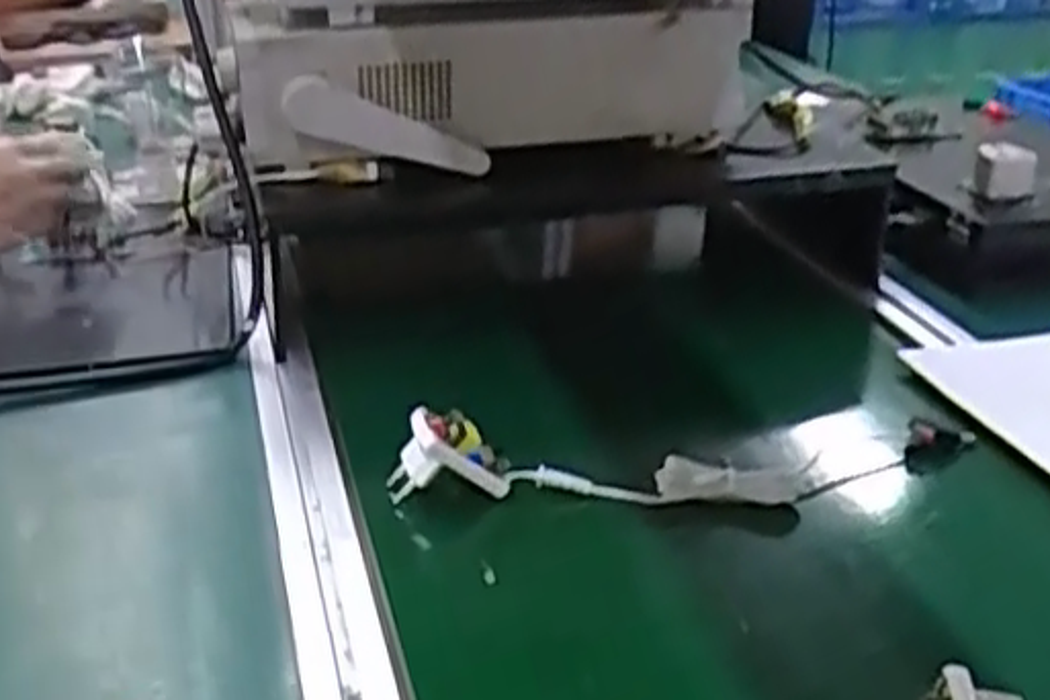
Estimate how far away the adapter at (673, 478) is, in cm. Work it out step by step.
Endpoints: (398, 452), (962, 452)
Actual size ~ 31.3 cm
Size in the image = 962 - 398 = 564 px
Focal length ~ 1210 px
Depth = focal length * actual size / size in the image = 1210 * 31.3 / 564 = 67.2 cm
